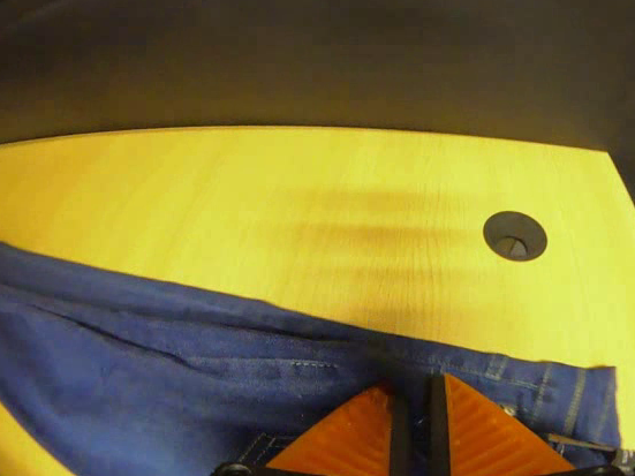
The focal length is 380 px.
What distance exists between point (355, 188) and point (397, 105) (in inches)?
3.58

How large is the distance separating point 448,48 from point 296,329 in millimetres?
237

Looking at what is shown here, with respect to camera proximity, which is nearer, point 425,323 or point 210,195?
point 425,323

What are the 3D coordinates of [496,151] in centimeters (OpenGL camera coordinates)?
(16.5, 9.4, -30.8)

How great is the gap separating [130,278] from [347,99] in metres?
0.241

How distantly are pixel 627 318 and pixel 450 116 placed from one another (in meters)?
0.246

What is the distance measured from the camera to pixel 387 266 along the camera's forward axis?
0.255 m

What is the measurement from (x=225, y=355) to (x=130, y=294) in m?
0.100

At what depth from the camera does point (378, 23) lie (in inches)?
8.23

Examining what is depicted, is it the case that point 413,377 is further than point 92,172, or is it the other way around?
point 92,172

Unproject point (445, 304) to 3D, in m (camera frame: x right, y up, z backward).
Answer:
(0.084, -0.052, -0.232)

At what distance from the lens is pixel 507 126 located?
0.945ft

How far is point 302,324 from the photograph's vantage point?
0.716 feet

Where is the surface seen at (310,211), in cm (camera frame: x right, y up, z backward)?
(-0.6, 2.4, -29.3)

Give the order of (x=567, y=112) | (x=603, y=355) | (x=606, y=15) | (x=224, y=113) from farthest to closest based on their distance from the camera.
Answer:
1. (x=224, y=113)
2. (x=567, y=112)
3. (x=603, y=355)
4. (x=606, y=15)

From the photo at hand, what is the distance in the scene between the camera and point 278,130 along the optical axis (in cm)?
35.9

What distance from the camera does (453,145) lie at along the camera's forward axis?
1.041ft

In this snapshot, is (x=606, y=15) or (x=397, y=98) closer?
(x=606, y=15)

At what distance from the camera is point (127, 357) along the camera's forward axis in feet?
0.652

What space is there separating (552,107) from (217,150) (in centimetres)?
31.9

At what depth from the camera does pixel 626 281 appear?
0.212 m

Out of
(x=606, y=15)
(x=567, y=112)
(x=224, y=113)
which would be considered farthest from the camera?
(x=224, y=113)

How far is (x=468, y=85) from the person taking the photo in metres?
0.250
